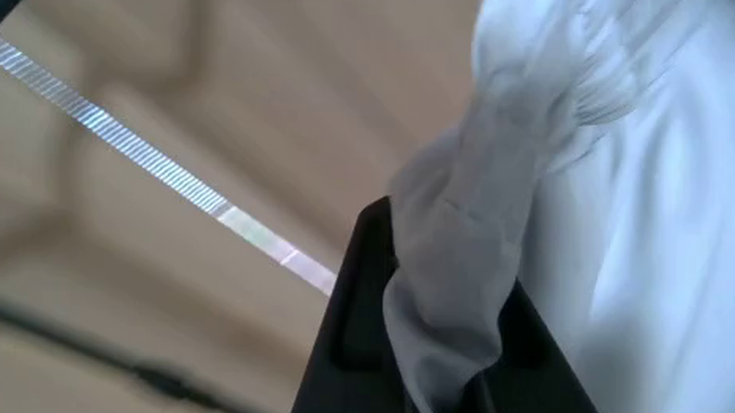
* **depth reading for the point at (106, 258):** 0.63 m
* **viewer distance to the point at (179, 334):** 0.69 m
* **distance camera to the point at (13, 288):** 0.54 m
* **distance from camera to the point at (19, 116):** 0.49 m
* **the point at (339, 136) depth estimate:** 0.70 m
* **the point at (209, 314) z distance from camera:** 0.73 m
